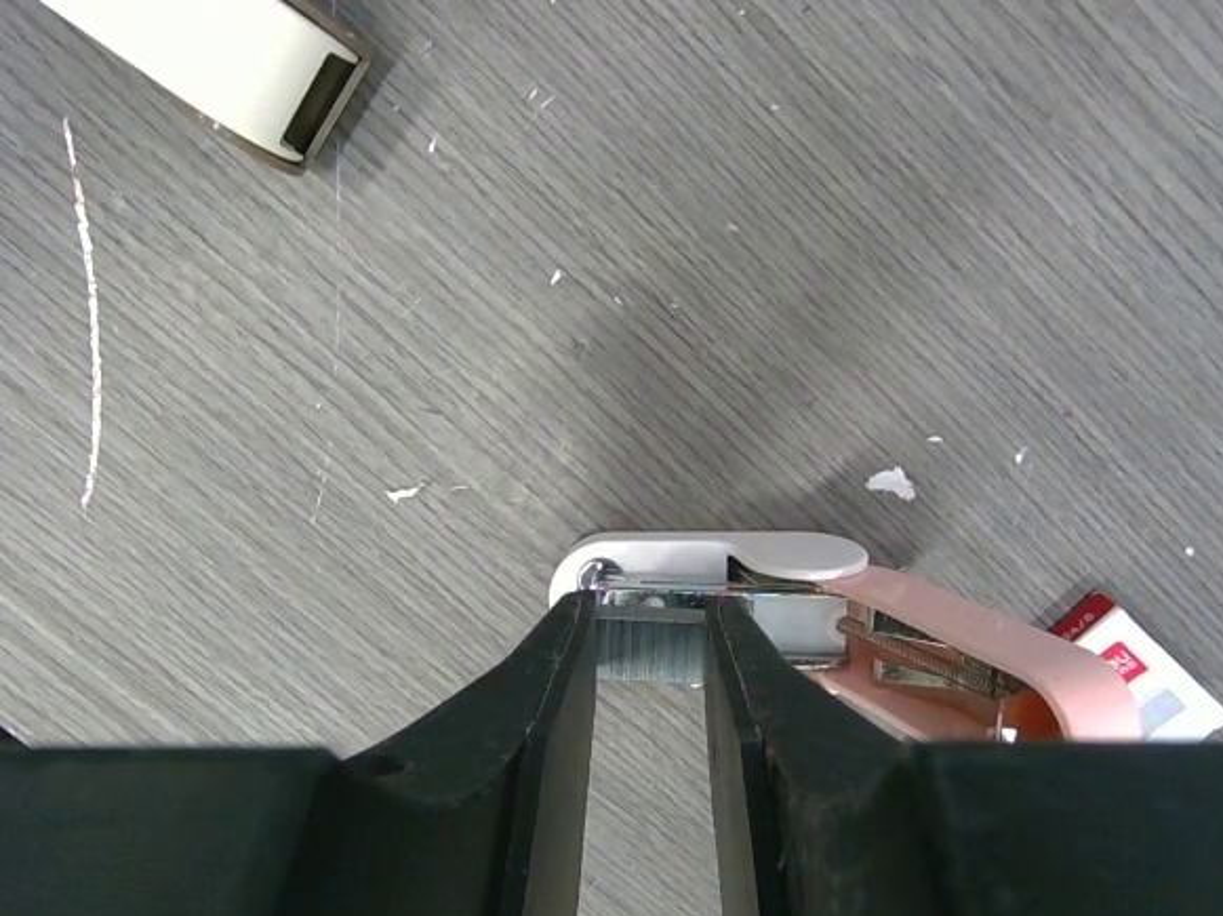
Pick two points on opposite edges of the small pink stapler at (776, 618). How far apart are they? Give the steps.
Actual size ≈ 10.8 cm
Edge pixels: (555, 575), (1127, 687)
Size in pixels = √((1127 − 555)² + (687 − 575)²) = 583 px
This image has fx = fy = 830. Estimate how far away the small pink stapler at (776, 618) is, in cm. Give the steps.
Distance = focal length × actual size ÷ size in pixels = 830 × 10.8 ÷ 583 = 15.4 cm
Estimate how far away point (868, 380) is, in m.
0.172
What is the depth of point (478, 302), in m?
0.170
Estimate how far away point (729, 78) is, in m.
0.158
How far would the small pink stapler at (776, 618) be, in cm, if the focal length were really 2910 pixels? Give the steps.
Distance = focal length × actual size ÷ size in pixels = 2910 × 10.8 ÷ 583 = 53.9 cm
